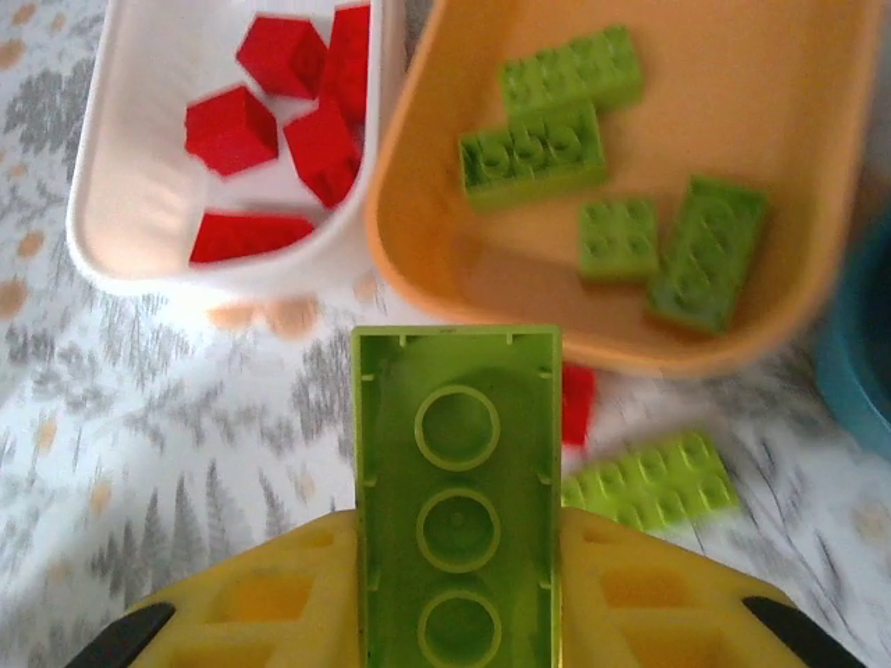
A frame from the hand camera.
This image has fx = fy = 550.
**Question:** Working right-to-left across the frame, which of the lime-green lego @ (455,402) and the lime oblong brick @ (698,285) gets handled last, the lime oblong brick @ (698,285) or the lime-green lego @ (455,402)?
**Answer:** The lime-green lego

**Question:** Hauling the lime-green lego @ (455,402) over to the lime-green brick @ (617,230), which side of the lime-green lego @ (455,402) is the leading side, right or left?
**Answer:** Right

**Question:** A robot reported the lime-green lego @ (455,402) as the more distant object compared with the lime-green brick @ (617,230). Was that report accurate?
**Answer:** No

**Question:** Would the lime oblong brick @ (698,285) take up less of the picture if it were relocated to the lime-green lego @ (455,402)'s position?
**Answer:** No

